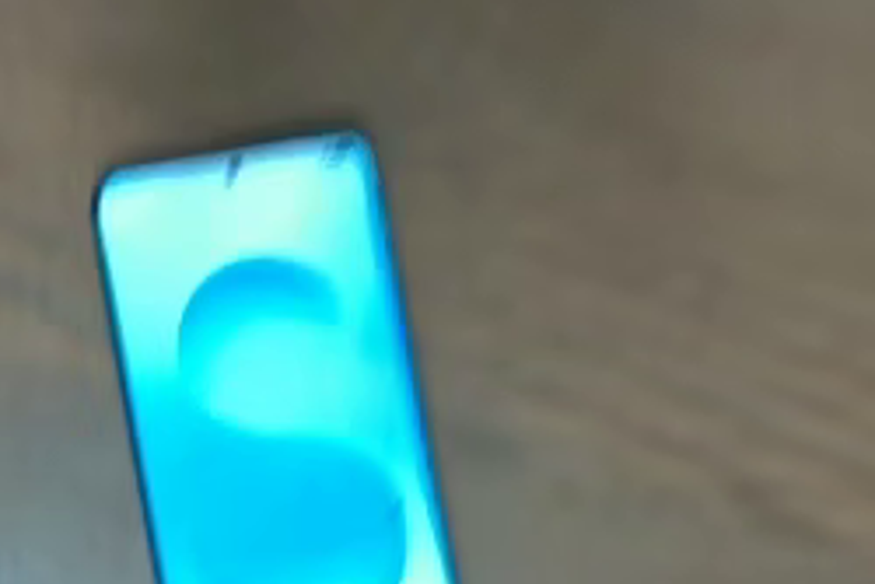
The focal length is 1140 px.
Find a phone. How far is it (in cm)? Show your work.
Pixel: (306, 578)
Opposite edges: (143, 481), (425, 431)
Span in the image = √((425 − 143)² + (481 − 431)²) = 286 px
Physical span ≈ 7.4 cm
Distance = focal length × physical span / span in the image = 1140 × 7.4 / 286 = 29.5 cm
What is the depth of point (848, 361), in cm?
32.1
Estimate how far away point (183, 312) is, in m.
0.291
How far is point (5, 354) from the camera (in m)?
0.291
